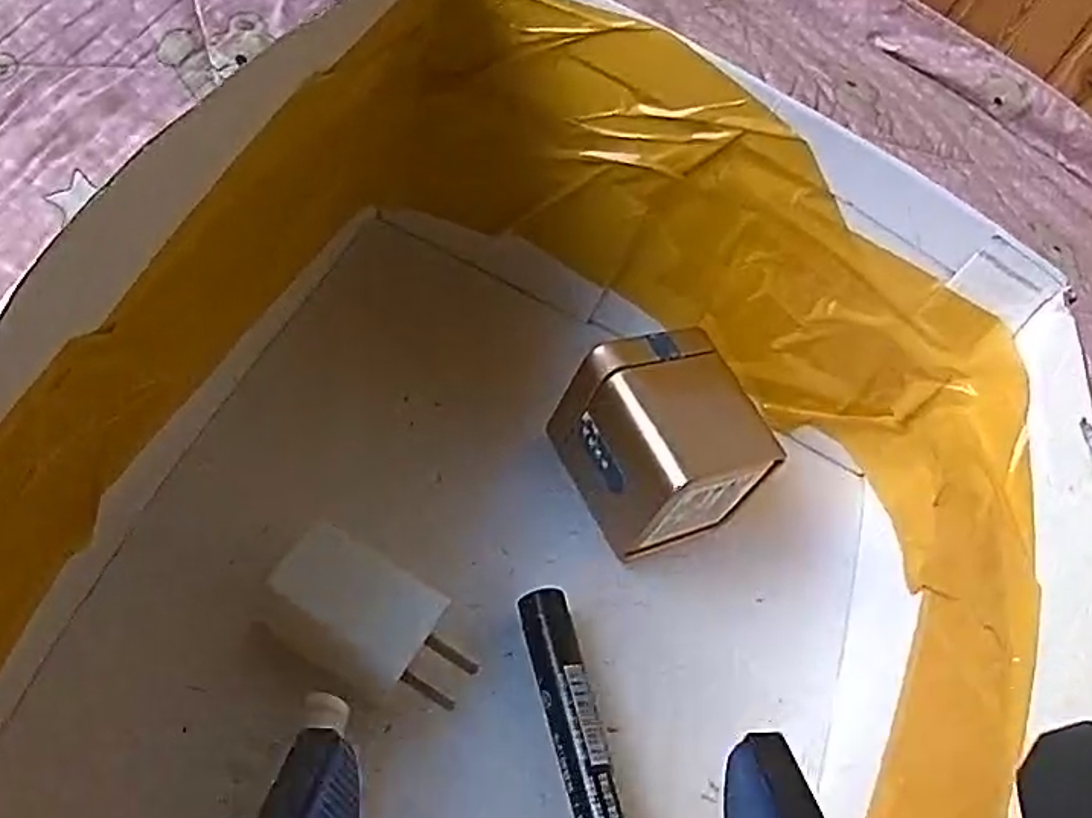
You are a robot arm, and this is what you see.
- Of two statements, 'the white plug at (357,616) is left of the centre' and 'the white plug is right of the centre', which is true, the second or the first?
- the first
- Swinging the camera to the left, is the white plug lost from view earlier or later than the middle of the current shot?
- later
